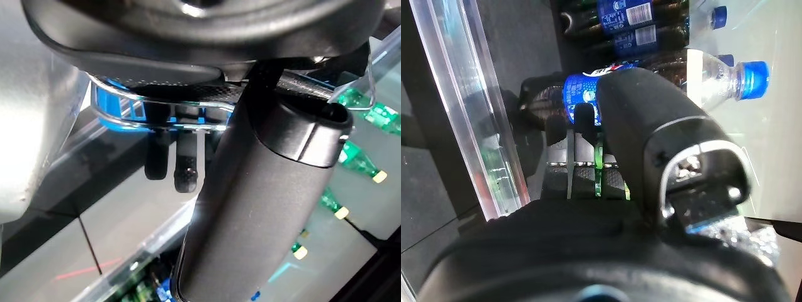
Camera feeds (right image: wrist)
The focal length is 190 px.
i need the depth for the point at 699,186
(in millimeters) Looks like 55 mm.
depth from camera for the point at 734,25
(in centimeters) Looks like 27.2 cm.
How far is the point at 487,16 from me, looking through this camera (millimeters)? The depth is 186 mm.
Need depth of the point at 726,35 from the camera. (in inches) 11.0 in from the camera.
